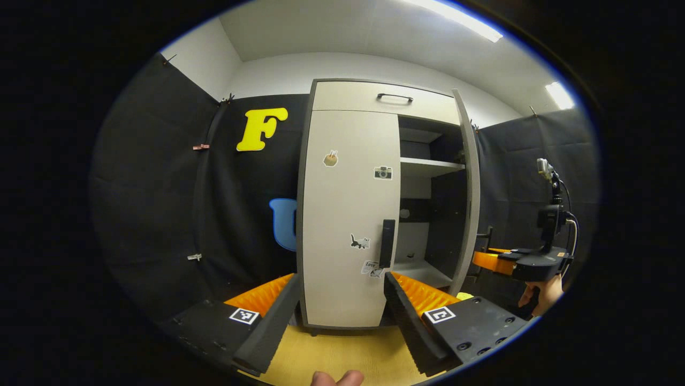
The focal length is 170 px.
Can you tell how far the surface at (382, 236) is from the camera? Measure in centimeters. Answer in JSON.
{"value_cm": 39.9}

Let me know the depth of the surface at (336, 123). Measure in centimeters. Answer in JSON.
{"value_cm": 44.7}

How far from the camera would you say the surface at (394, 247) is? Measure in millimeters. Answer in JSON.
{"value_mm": 430}

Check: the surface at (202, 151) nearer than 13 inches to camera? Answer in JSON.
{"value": false}

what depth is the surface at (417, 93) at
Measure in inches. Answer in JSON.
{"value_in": 17.7}

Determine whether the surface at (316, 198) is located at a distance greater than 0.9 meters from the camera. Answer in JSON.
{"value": false}

